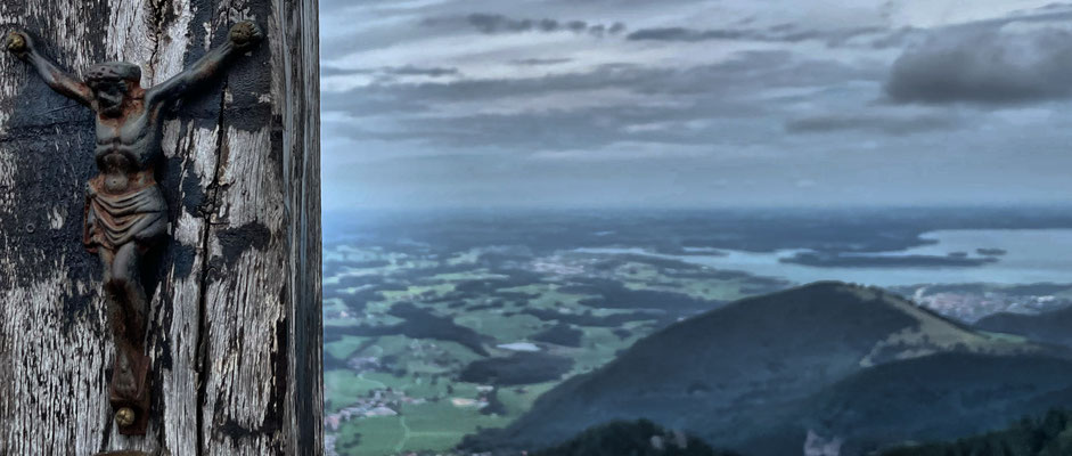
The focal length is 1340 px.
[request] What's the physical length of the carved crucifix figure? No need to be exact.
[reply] 27 centimeters.
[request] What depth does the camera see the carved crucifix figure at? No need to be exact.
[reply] 98 centimeters.
